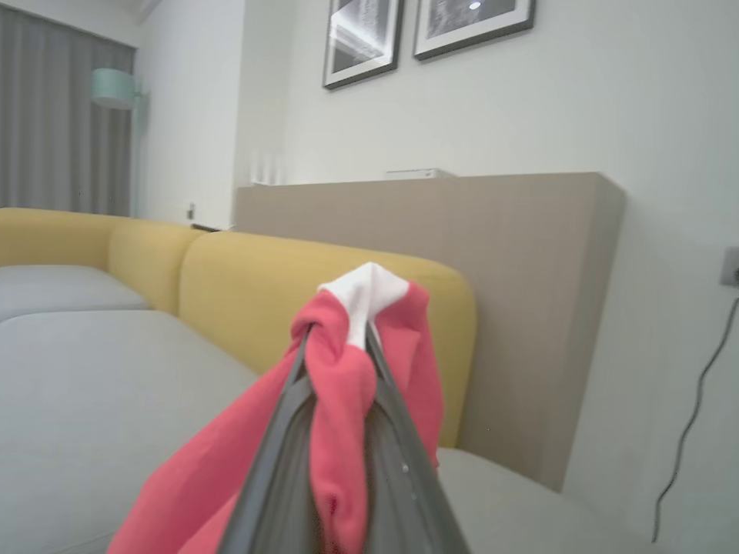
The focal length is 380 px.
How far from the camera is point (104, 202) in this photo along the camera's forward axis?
2.884 metres

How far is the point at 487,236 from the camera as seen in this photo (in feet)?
3.048

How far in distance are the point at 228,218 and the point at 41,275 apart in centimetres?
98.2

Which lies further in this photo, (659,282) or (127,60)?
(127,60)

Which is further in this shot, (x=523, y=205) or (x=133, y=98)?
(x=133, y=98)

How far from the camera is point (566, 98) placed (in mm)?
1064

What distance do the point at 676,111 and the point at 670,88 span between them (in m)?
0.059

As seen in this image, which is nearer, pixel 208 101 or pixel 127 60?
pixel 208 101

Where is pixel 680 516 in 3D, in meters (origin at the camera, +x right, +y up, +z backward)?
(0.717, -0.551, -0.860)

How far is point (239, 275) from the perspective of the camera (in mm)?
1112

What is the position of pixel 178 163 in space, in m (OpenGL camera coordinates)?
(-1.166, 0.696, -2.230)

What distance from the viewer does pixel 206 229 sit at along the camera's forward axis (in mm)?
1641

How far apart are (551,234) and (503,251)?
10.9 cm

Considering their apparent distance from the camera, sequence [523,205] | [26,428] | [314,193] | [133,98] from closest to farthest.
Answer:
1. [26,428]
2. [523,205]
3. [314,193]
4. [133,98]

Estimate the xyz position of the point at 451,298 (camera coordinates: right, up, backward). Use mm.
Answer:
(171, -46, -809)

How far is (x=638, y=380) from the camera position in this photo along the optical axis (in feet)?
3.085

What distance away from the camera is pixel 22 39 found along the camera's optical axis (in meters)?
2.384

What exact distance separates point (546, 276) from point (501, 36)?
2.647 feet

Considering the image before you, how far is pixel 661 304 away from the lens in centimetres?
91.6

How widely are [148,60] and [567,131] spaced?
2963 mm

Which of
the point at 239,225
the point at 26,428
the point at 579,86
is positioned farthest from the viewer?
the point at 239,225

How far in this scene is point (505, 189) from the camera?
90.2cm

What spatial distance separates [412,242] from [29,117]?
3.091 m
